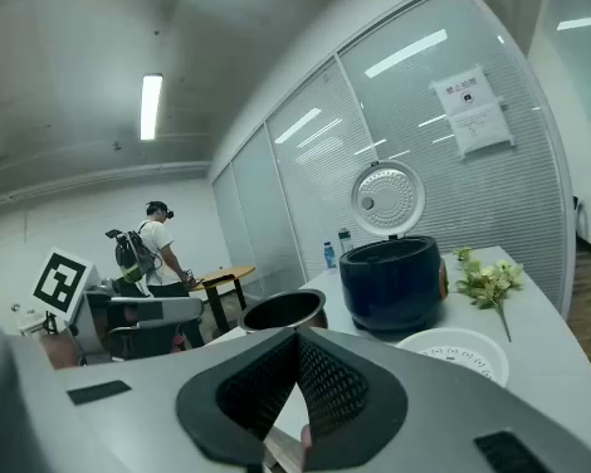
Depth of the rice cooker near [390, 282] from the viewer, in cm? Approx. 39.2 cm
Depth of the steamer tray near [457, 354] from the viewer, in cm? Approx. 27.8 cm
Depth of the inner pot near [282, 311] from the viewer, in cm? Approx. 56.6 cm
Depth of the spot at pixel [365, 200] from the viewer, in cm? Approx. 66.2 cm
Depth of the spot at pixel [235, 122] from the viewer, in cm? Approx. 248.6 cm
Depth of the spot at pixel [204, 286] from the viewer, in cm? Approx. 184.4 cm
